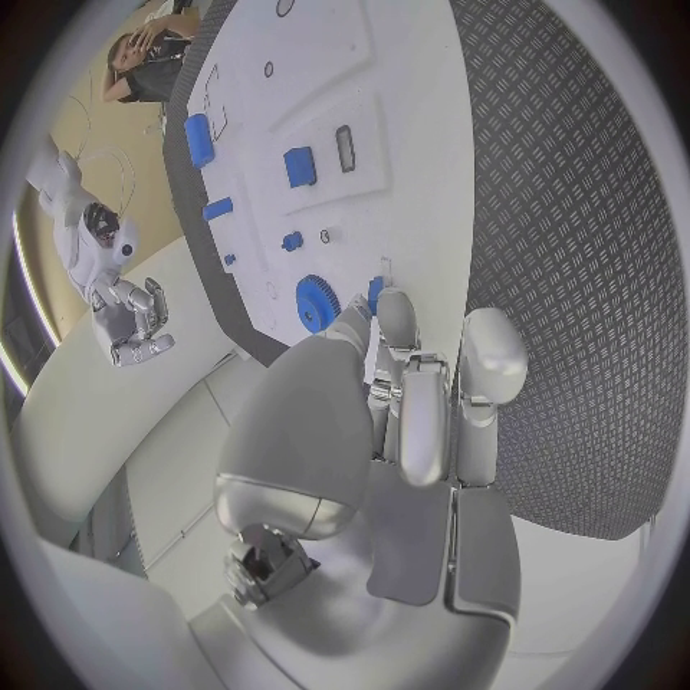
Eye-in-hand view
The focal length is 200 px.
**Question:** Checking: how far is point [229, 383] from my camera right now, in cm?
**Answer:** The depth is 141.8 centimeters.

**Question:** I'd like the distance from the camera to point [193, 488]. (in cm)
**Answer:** Roughly 84.6 centimeters from the viewpoint.

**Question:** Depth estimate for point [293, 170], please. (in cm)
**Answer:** Maybe 11.1 centimeters.

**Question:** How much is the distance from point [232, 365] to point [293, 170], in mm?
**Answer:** Best guess: 1751 millimeters.

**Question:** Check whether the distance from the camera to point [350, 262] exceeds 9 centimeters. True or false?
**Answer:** true

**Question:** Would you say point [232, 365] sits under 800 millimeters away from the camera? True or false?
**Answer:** false

